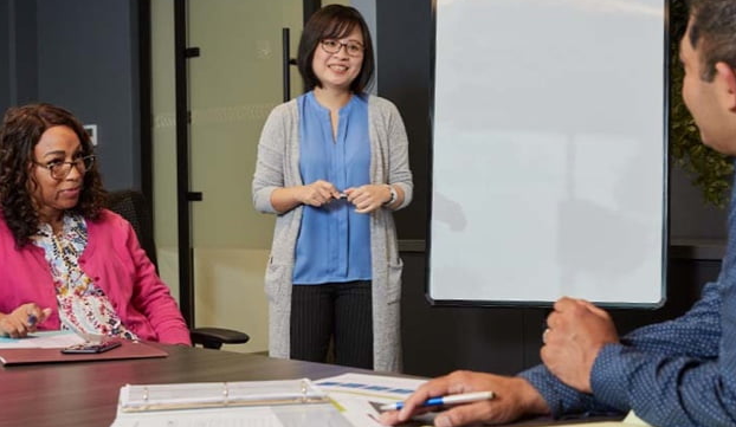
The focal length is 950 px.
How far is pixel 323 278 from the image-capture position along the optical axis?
2.68 metres

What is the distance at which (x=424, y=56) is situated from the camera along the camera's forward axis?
11.3 feet

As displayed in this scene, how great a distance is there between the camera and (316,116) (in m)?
2.77

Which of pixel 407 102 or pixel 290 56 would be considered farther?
pixel 290 56

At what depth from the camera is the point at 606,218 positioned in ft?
8.60

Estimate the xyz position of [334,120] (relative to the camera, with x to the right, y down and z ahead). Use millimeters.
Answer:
(-99, -273, 2776)

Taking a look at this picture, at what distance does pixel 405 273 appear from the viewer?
3.14 m

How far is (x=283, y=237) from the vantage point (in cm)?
272

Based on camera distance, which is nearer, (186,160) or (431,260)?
(431,260)

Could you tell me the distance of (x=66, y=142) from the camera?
224 centimetres

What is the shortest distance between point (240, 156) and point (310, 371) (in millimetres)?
3594

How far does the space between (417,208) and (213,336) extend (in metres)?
1.30

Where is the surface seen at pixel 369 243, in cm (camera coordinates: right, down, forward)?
(1, 8, 270)

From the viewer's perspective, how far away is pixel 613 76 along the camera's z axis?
2.64 meters

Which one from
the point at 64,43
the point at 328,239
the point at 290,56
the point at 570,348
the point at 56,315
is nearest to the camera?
the point at 570,348

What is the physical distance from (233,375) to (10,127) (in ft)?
3.68

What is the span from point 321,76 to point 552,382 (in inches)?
67.4

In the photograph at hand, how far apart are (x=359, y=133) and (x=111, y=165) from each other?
2845 mm

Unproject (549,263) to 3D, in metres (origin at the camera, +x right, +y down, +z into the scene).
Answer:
(0.52, 0.14, 2.69)

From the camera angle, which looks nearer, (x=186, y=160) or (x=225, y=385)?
(x=225, y=385)

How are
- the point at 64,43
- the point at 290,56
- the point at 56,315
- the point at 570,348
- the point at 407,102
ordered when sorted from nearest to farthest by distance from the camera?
the point at 570,348, the point at 56,315, the point at 407,102, the point at 290,56, the point at 64,43

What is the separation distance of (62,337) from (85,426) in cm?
82

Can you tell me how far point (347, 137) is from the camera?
2.75 metres
